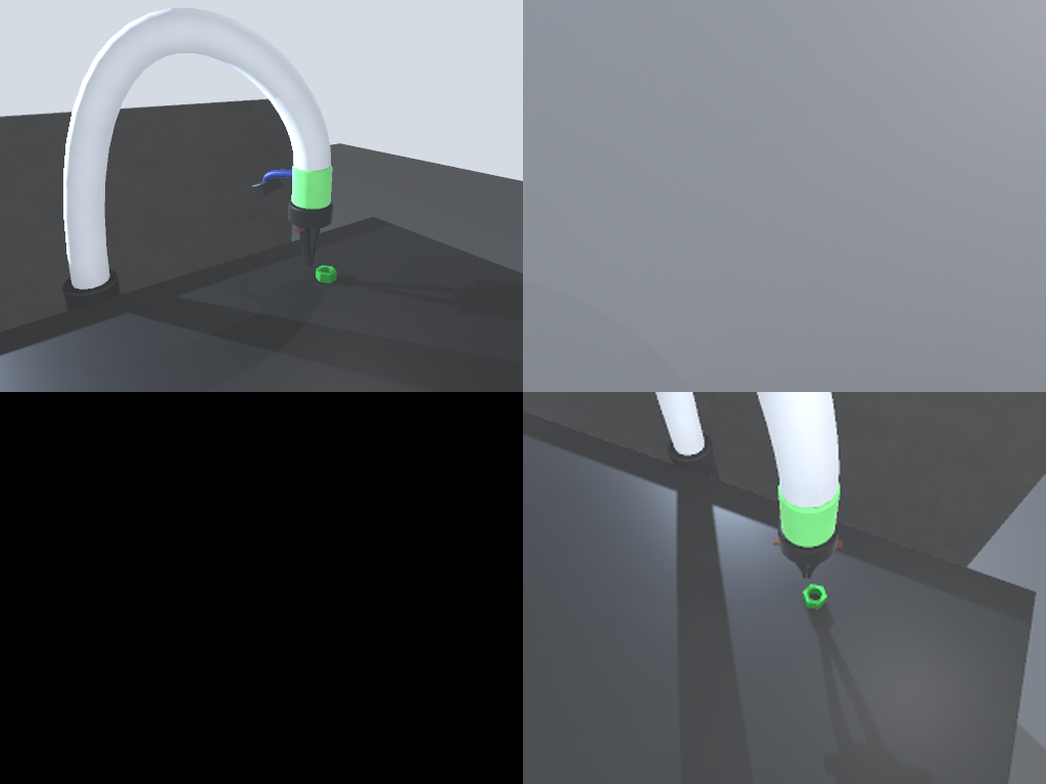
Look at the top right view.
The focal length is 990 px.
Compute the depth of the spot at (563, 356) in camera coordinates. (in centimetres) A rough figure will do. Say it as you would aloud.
Sixteen centimetres.
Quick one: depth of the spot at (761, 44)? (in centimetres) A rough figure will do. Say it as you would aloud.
Fifteen centimetres.
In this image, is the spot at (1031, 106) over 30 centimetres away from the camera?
No.
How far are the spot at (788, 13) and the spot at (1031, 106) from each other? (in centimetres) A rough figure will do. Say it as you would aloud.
Four centimetres.
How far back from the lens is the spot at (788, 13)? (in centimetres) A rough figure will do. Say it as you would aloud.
Fourteen centimetres.
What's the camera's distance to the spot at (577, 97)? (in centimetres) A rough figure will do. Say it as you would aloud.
Fifteen centimetres.
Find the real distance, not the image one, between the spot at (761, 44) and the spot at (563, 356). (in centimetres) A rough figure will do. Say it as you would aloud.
Six centimetres.
